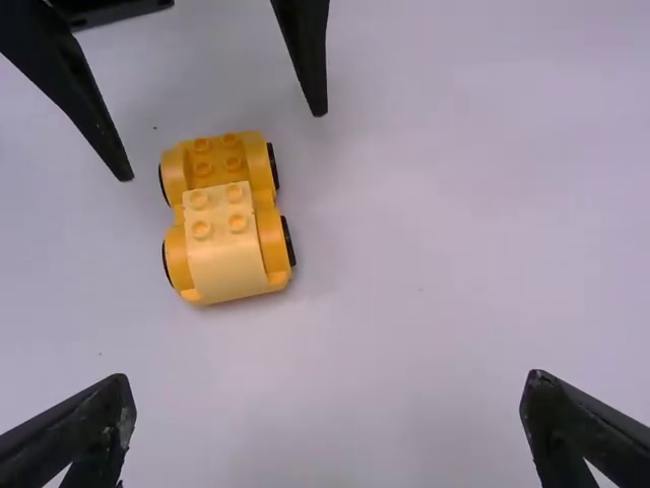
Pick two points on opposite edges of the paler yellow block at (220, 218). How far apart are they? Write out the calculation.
Real size ≈ 5.0 cm
Edges: (171, 228), (275, 207)
Size in the image = √((275 - 171)² + (228 - 207)²) = 106 px
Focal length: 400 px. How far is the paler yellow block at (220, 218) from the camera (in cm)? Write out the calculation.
Distance = focal length × real size / size in the image = 400 × 5.0 / 106 = 18.9 cm
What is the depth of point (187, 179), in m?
0.20
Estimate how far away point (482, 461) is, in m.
0.17
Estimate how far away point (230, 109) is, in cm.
25.9
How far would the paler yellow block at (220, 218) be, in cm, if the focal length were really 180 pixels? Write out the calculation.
Distance = focal length × real size / size in the image = 180 × 5.0 / 106 = 8.5 cm
